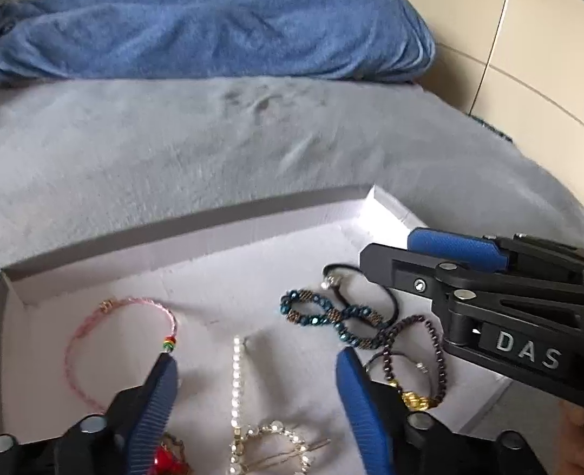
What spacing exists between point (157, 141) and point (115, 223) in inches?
6.12

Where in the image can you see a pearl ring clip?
[269, 459]

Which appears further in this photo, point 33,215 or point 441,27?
point 441,27

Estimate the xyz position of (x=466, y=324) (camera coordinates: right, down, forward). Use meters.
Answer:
(0.051, 0.023, 0.084)

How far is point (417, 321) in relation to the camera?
0.215m

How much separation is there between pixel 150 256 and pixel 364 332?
14.5 cm

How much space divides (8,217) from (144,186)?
13.8 centimetres

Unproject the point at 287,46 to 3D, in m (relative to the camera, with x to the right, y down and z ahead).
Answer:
(0.000, -0.483, 0.746)

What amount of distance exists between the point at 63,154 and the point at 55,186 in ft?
0.244

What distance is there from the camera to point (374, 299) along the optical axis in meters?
0.226

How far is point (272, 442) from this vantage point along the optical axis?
0.139m

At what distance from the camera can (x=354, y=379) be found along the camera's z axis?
95 mm

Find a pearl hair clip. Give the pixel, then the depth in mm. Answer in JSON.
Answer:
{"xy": [237, 382], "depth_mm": 157}

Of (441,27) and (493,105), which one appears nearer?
(493,105)

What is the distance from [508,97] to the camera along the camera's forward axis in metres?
1.114

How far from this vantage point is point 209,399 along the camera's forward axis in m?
0.151

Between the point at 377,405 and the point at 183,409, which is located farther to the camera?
the point at 183,409

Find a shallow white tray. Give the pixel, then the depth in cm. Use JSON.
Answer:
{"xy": [172, 238], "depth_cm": 20.4}

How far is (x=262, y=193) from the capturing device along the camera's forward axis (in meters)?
0.313

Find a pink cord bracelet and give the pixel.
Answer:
[121, 337]

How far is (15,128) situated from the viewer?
14.30 inches
